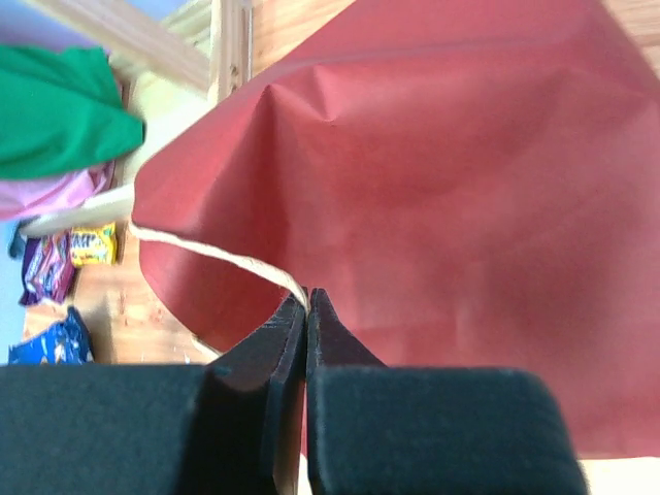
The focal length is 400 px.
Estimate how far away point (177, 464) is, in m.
0.029
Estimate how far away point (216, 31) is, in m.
0.458
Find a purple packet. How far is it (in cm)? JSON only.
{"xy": [46, 273], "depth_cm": 66.7}
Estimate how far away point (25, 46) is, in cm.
58.9
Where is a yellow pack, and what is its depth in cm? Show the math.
Pixel: (93, 244)
Opposite edges: (91, 228), (94, 263)
Size in the image = sqrt((94 - 91)**2 + (263 - 228)**2) = 35 px
Real size ~ 5.6 cm
Depth = focal length * real size / size in the image = 400 * 5.6 / 35 = 64.0 cm
